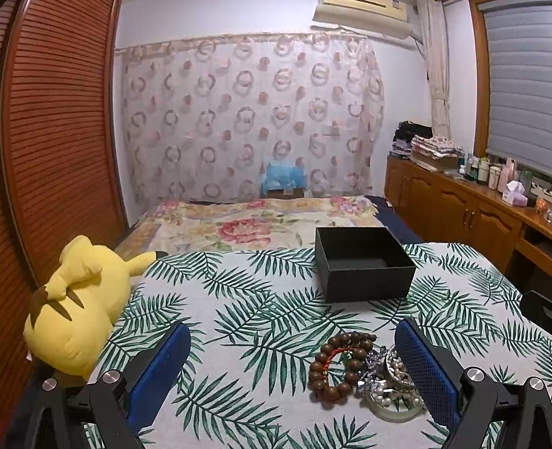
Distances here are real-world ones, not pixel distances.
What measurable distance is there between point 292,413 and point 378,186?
2.380 meters

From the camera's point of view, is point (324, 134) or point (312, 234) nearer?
point (312, 234)

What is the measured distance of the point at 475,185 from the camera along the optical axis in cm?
129.6

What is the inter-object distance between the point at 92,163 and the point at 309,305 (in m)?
1.156

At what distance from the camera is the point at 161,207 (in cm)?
142.6

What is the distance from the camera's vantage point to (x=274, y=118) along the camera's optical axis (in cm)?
202.0

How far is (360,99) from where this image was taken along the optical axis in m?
1.965

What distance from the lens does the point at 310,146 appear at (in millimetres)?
2129

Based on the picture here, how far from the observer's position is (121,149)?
193.1 cm

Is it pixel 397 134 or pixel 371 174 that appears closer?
pixel 397 134

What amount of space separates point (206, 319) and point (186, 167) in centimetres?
198.8

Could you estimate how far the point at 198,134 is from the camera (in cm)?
198.4

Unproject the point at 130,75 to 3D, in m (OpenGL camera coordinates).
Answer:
(-1.287, 1.341, -1.688)

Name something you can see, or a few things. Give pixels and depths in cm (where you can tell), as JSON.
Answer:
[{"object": "brown wooden bead bracelet", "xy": [337, 363]}, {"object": "wooden louvred wardrobe", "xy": [46, 134]}, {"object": "open black box", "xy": [362, 262]}, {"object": "palm-leaf cloth", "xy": [252, 403], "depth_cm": 20.3}, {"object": "yellow plush toy", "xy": [74, 300]}, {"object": "flowered bed", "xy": [252, 221], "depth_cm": 133.1}]

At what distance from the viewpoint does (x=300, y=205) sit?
1.502m

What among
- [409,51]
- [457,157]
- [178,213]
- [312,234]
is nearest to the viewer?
[312,234]

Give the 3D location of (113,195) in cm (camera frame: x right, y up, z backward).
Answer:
(-85.2, 17.0, -113.3)

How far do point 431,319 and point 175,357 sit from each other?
0.332 metres
